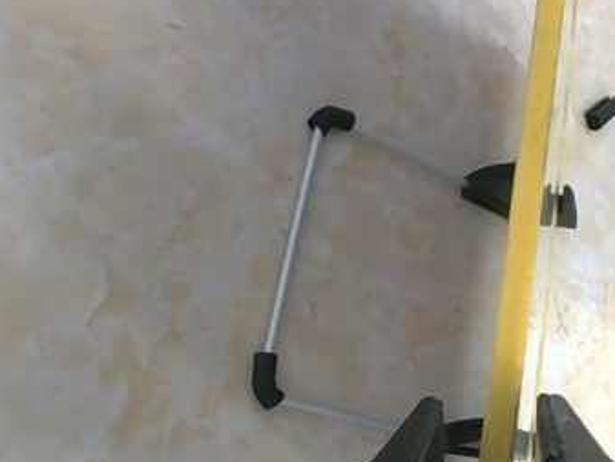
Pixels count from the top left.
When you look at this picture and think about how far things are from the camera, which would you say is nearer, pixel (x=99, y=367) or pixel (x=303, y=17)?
pixel (x=99, y=367)

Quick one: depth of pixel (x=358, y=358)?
39.6 cm

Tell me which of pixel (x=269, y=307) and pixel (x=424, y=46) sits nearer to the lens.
pixel (x=269, y=307)

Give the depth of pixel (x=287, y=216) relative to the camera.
39.8 cm

